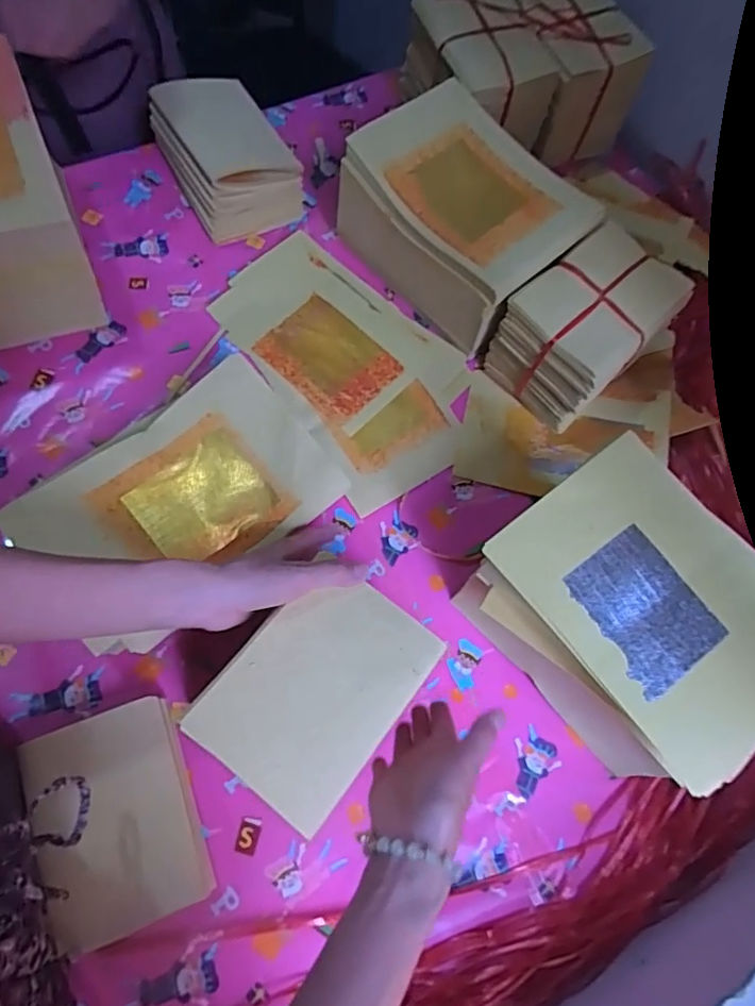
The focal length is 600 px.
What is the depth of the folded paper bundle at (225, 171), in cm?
70.6
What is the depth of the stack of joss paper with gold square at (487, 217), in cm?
68.1
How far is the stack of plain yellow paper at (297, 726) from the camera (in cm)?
42.4
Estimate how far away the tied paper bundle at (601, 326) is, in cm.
66.1
